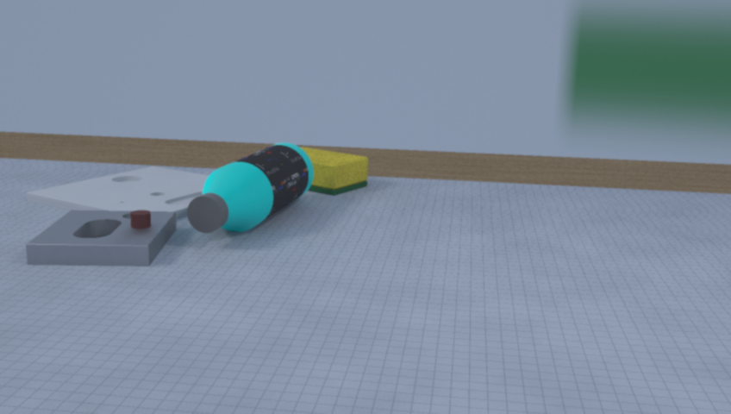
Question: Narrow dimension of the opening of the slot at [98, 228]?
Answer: Around 3 centimeters

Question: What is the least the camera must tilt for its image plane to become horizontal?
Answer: Around 76 deg

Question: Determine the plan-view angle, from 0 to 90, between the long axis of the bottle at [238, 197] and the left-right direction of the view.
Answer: Around 75 deg

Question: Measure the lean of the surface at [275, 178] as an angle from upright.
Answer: Around 29 deg

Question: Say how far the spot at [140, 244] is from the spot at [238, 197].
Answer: Around 9 centimeters

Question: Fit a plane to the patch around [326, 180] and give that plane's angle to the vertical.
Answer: Around 0 deg

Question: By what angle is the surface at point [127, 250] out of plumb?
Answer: Around 1 deg

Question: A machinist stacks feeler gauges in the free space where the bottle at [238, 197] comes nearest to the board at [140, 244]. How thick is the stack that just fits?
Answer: Around 2 centimeters

